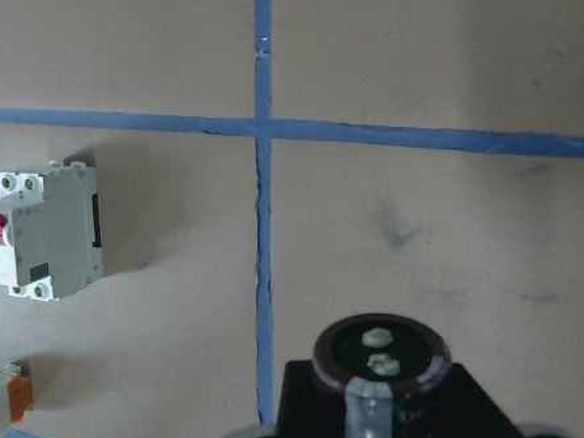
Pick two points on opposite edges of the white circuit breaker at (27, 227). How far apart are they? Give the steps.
Real size: about 7.9 cm
Opposite edges: (23, 168), (33, 299)
Apparent size = sqrt((33 - 23)^2 + (299 - 168)^2) = 131 px
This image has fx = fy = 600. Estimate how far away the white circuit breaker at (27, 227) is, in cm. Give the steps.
Distance = focal length * real size / apparent size = 600 * 7.9 / 131 = 36.2 cm
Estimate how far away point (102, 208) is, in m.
0.39
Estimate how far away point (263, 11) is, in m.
0.33
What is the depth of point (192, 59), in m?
0.35
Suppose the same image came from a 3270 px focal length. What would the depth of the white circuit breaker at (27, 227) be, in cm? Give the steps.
Distance = focal length * real size / apparent size = 3270 * 7.9 / 131 = 197.2 cm
